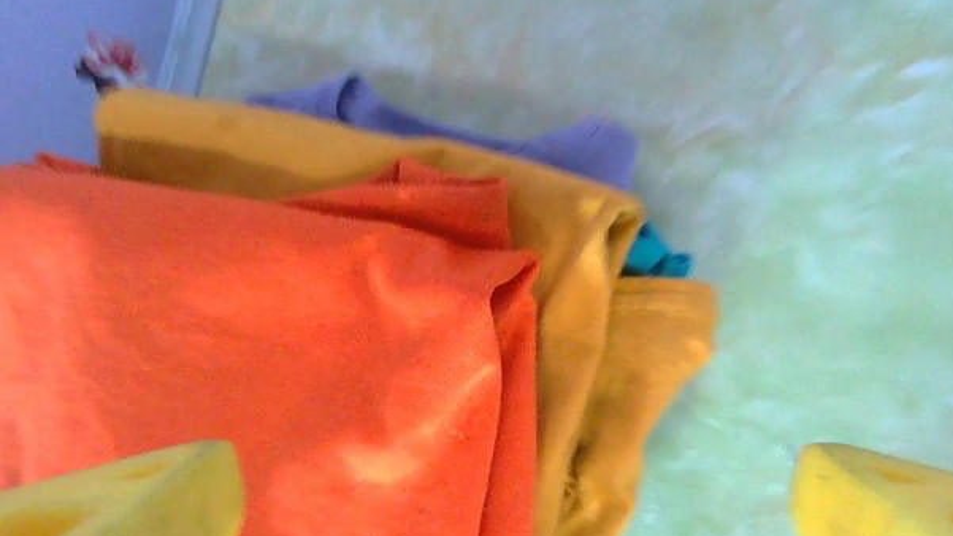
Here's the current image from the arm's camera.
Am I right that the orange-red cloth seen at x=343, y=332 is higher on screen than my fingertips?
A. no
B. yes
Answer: B. yes
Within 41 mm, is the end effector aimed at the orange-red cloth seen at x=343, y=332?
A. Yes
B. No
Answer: B. No
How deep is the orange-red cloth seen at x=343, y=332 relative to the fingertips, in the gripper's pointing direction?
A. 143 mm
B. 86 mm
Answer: B. 86 mm
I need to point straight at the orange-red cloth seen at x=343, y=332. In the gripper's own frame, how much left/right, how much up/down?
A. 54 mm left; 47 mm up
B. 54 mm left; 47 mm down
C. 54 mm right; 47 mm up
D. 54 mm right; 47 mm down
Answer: B. 54 mm left; 47 mm down
